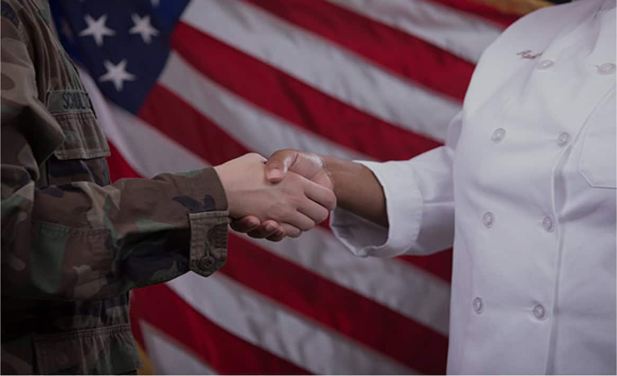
Operator: What is the maximum extent of the uniform sleeve cuff at (209, 226)? I need it in m. Answer in JSON.
Robot: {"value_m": 0.12}
Operator: Looking at the chef coat cuff at (396, 215), how wide is it? I need it in m. Answer in JSON.
Robot: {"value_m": 0.14}
Operator: Which object lies further away from the lens, the chef coat cuff at (396, 215) or the uniform sleeve cuff at (209, 226)? Answer in JSON.
Robot: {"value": "chef coat cuff"}
